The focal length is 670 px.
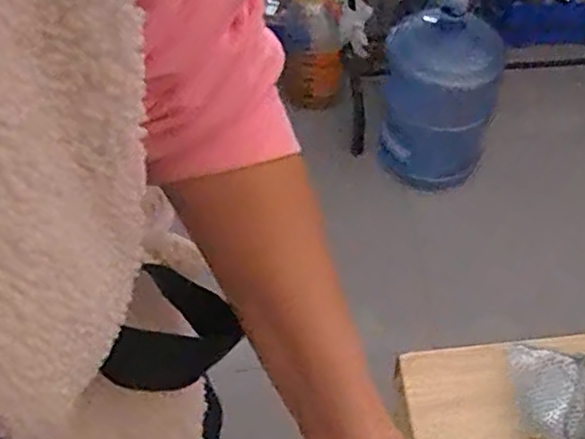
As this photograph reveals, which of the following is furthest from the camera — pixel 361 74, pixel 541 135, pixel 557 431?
pixel 541 135

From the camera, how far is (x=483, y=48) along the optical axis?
4.423 ft

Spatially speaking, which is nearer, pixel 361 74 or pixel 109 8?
pixel 109 8

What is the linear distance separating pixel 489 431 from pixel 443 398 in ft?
0.15

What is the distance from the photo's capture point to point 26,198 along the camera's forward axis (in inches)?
7.80

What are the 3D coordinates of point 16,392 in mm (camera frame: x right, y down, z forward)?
(-82, 52, 215)

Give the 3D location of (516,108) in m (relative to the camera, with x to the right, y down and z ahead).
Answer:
(0.624, -0.311, 1.809)

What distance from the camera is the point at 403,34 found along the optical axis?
4.947 feet

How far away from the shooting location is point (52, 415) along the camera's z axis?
24.3cm

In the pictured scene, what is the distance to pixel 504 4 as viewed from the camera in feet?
5.32

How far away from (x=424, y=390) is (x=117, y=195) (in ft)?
1.19

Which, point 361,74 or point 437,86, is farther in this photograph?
point 361,74

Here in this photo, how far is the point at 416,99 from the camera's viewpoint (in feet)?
5.03

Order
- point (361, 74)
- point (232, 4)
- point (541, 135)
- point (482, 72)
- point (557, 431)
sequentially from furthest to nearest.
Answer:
point (541, 135)
point (361, 74)
point (482, 72)
point (557, 431)
point (232, 4)

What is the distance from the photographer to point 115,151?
0.25 m

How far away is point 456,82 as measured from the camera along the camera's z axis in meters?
1.42

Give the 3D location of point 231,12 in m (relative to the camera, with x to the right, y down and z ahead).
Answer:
(-0.027, -0.097, 0.325)

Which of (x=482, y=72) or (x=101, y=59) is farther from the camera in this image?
(x=482, y=72)

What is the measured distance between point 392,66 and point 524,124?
519 millimetres

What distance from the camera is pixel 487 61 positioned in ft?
4.43

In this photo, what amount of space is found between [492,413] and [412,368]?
0.244 ft

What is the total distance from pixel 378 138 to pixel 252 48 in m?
1.37
